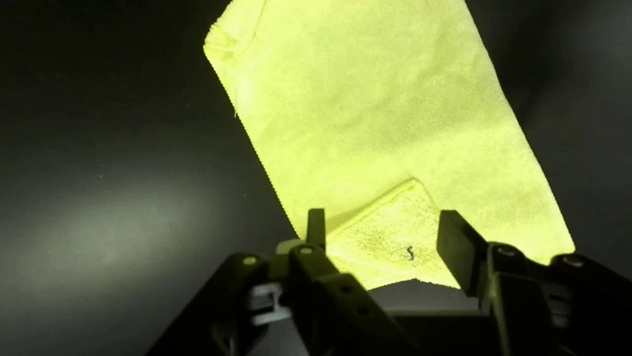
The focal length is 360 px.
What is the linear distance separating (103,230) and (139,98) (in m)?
0.110

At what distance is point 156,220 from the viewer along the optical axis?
285mm

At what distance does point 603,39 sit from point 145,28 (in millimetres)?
339

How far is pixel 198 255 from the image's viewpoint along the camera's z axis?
28.6 centimetres

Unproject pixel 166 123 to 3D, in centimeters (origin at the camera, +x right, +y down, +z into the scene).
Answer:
(-11.4, -4.3, 27.5)

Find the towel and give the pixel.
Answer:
[385,232]

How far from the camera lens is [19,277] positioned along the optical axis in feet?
0.995

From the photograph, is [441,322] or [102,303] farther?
[102,303]

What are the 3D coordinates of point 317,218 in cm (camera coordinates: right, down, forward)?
(0.0, 1.6, 15.3)

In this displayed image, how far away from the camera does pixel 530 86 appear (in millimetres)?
274

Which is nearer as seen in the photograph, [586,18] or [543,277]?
[543,277]

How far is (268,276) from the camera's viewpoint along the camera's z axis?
0.118 m

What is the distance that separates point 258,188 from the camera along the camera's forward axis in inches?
10.63

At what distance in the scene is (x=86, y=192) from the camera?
11.44 inches

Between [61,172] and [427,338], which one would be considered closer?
[427,338]

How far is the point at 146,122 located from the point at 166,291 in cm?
13.6

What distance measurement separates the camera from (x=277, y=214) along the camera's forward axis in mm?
270

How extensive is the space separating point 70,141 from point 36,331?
0.169 meters
